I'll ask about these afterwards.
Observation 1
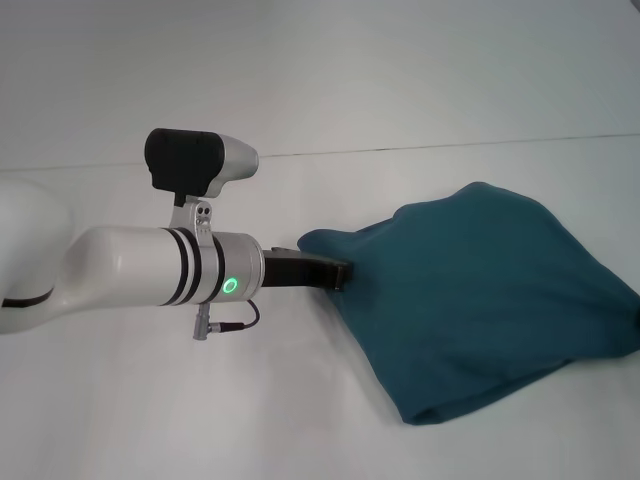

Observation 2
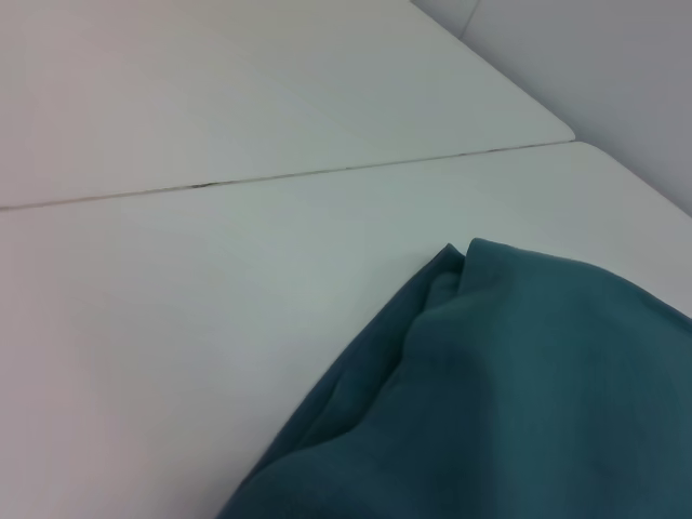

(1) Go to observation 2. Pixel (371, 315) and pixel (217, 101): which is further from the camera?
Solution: pixel (217, 101)
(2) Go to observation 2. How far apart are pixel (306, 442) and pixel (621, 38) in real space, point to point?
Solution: ~22.6 in
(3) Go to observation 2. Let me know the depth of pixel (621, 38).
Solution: Depth: 25.7 in.
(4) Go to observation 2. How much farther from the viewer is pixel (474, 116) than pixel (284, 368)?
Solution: Around 12.7 in, I think.
